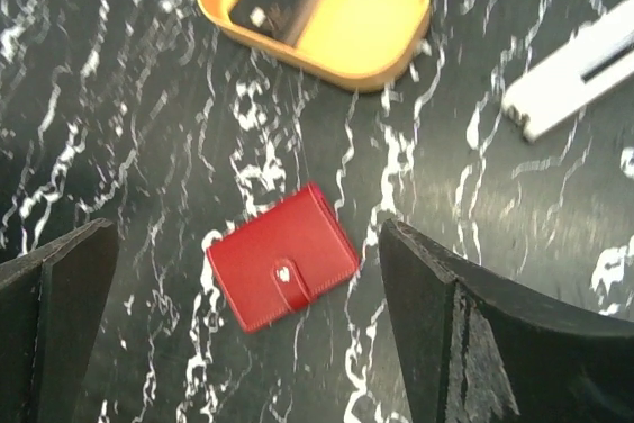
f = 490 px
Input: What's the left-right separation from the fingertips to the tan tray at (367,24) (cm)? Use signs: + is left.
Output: -8.9
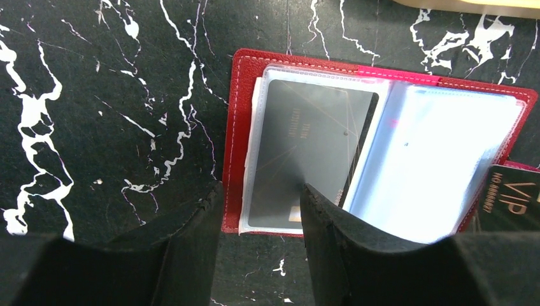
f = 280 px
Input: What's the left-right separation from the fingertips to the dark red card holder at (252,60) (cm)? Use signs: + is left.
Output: 0.3
